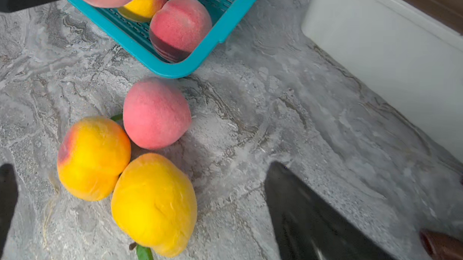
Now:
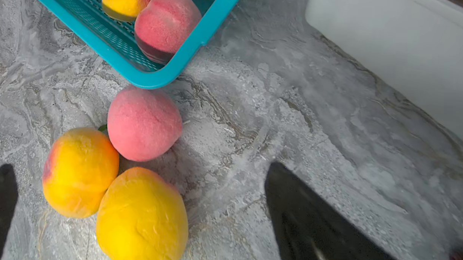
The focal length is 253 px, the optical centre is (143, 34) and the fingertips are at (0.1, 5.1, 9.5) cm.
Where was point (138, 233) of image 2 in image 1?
[157, 208]
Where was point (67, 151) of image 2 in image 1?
[86, 134]
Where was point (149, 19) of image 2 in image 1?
[166, 19]
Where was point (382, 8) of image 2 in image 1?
[371, 20]
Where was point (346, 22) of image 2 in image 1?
[339, 32]
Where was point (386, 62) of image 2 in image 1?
[372, 69]
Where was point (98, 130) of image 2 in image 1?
[111, 119]
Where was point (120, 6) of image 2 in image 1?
[135, 7]
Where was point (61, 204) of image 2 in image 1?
[76, 186]
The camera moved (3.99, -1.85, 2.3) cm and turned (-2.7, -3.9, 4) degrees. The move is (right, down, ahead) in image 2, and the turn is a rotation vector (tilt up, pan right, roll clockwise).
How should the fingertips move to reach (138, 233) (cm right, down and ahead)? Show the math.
Same point in image 1: (157, 208)
Lens distortion: small
With the camera's turn undone = (157, 208) rotated by (2.7, 3.9, -4) degrees = (185, 190)
Disparity in x = 185 - 138 = 47 px
Pixels from centre = 185 - 143 = 42 px
Depth = (focal length · move right - pixels from centre · move ahead) / disparity = (253 · 3.99 - 42 · 2.3) / 47 = (1009.47 - 96.6) / 47 = 912.87 / 47 = 19.4 cm
Right of the camera ≈ -0.4 cm
Down from the camera ≈ 14.3 cm
Offset = (right, down, depth) - fingertips = (-0.4, 14.3, 19.4) - (0.1, 5.1, 9.5) = (-0.5, 9.2, 9.9) cm
Between the fingers? no
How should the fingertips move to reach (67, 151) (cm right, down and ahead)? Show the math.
Same point in image 1: (86, 134)
Lens distortion: small
With the camera's turn undone = (86, 134) rotated by (2.7, 3.9, -4) degrees = (111, 122)
Disparity in x = 111 - 67 = 44 px
Pixels from centre = 111 - 143 = -32 px
Depth = (focal length · move right - pixels from centre · move ahead) / disparity = (253 · 3.99 - (-32) · 2.3) / 44 = (1009.47 - (-73.6)) / 44 = 1083.07 / 44 = 24.6 cm
Right of the camera ≈ -7.4 cm
Down from the camera ≈ 10.5 cm
Offset = (right, down, depth) - fingertips = (-7.4, 10.5, 24.6) - (0.1, 5.1, 9.5) = (-7.5, 5.4, 15.1) cm
Between the fingers? no
